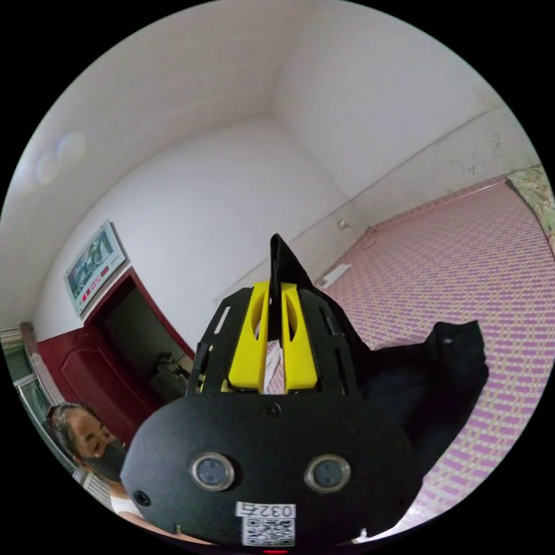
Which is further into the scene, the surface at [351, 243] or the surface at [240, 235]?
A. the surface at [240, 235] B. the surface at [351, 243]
B
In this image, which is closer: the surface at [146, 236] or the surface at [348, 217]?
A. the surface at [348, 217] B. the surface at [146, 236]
B
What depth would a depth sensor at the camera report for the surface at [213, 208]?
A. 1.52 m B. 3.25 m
A
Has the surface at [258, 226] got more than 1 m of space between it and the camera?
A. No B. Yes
B
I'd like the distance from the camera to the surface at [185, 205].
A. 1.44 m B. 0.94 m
A
